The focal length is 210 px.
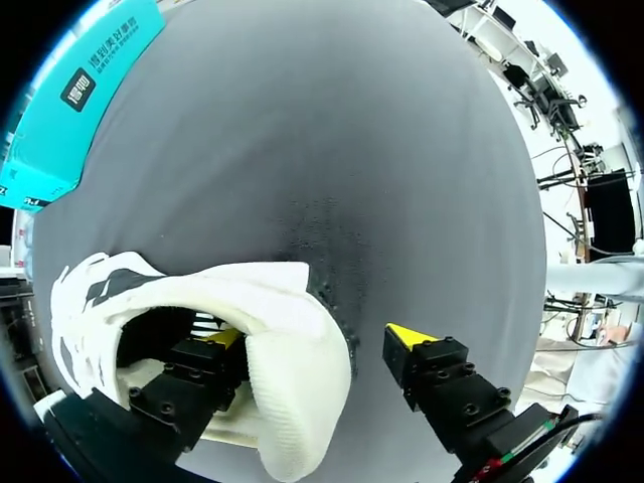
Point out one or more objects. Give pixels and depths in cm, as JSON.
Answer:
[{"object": "white shoe", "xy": [273, 303], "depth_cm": 7.8}]

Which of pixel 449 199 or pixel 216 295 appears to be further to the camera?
pixel 449 199

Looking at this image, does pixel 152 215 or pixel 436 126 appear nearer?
pixel 152 215

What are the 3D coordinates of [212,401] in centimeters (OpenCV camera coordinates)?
(-3.6, 5.3, 5.1)

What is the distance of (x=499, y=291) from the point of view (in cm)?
17.2

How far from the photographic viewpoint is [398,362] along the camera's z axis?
0.258ft

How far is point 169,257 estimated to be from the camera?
14.2cm

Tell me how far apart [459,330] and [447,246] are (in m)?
0.086

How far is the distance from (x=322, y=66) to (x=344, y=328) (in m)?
0.256

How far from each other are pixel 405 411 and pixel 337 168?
0.239 meters

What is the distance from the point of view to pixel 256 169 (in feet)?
0.505

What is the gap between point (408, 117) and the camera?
17.1cm

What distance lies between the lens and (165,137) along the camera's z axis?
0.480ft

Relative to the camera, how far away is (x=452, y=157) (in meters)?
0.174

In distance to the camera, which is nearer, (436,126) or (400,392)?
(400,392)

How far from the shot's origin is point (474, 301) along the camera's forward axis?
0.167 metres

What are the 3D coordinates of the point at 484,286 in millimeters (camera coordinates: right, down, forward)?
(170, 41, 169)

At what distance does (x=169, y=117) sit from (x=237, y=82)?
0.080 m
